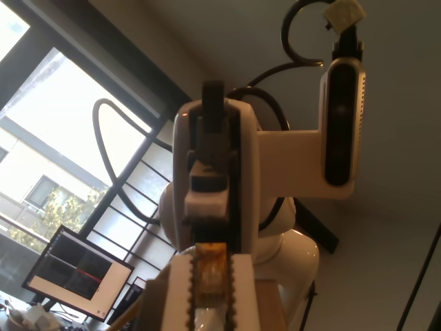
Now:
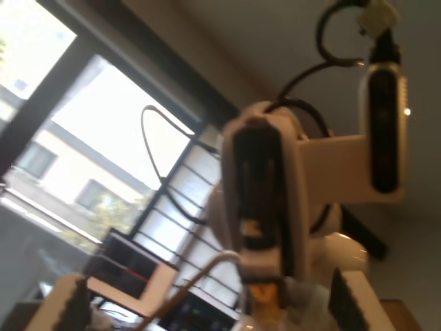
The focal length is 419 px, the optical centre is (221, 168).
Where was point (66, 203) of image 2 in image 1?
[15, 201]
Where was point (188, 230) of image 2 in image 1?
[144, 228]
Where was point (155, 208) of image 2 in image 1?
[110, 205]
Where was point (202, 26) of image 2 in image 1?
[162, 22]
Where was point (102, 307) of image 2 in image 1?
[51, 309]
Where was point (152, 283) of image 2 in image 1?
[105, 282]
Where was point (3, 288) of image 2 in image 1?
out of view
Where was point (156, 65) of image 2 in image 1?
[114, 59]
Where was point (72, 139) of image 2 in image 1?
[22, 133]
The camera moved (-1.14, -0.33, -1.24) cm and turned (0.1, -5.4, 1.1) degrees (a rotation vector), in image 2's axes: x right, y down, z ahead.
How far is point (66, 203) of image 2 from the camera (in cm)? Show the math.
In image 1: (15, 201)
Lens distortion: small
Corrected for the turn = (15, 201) rotated by (-0.1, 5.4, -1.1) degrees = (63, 204)
Disparity in x = 63 - 66 = -3 px, too small to triangulate
Depth by eye: about 287.3 cm
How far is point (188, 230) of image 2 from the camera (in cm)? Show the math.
In image 1: (144, 228)
Lens distortion: small
Corrected for the turn = (144, 228) rotated by (-0.1, 5.4, -1.1) degrees = (185, 229)
Disparity in x = 185 - 188 = -3 px, too small to triangulate
Depth by eye: about 276.7 cm
